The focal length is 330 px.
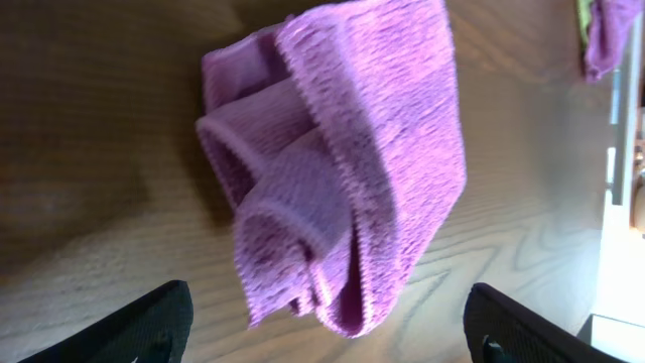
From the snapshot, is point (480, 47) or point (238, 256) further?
point (480, 47)

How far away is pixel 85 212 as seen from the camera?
111 millimetres

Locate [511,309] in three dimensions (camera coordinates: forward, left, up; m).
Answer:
(0.075, -0.043, -0.029)

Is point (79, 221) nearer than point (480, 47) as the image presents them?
Yes

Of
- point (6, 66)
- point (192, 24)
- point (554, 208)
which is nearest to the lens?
point (6, 66)

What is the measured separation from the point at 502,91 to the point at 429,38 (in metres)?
0.22

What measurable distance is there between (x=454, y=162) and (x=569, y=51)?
18.13 inches

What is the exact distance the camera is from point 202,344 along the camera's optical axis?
0.14m

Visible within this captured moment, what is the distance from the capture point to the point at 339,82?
10.1cm

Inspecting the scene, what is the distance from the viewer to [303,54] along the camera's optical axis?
3.77 inches

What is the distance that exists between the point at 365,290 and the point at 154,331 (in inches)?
3.09

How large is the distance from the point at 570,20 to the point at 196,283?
0.61 m

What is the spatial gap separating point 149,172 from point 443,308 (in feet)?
0.84

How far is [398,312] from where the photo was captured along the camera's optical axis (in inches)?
9.32

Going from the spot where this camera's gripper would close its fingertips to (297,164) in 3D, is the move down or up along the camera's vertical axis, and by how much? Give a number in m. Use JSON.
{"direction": "up", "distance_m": 0.039}

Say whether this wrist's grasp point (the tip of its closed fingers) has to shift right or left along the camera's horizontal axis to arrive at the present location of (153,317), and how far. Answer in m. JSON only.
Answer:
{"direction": "left", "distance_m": 0.039}

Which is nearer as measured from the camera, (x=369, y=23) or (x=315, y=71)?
(x=315, y=71)

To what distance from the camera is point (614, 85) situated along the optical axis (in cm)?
74.4

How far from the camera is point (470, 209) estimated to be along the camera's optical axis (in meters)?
0.30

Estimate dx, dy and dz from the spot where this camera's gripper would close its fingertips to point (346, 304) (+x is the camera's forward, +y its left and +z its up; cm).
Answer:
(5.1, -1.0, -2.1)

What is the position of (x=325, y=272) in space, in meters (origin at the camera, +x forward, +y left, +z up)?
(0.124, 0.000, -0.034)

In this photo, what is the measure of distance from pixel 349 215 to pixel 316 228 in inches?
0.76

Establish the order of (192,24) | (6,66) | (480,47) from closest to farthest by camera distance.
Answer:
1. (6,66)
2. (192,24)
3. (480,47)

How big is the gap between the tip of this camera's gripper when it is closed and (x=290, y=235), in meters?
0.03

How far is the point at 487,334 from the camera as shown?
0.270 ft

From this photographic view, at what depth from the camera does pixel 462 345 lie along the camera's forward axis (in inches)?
12.19

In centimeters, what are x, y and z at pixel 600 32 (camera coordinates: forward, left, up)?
(52.1, -44.2, 24.0)
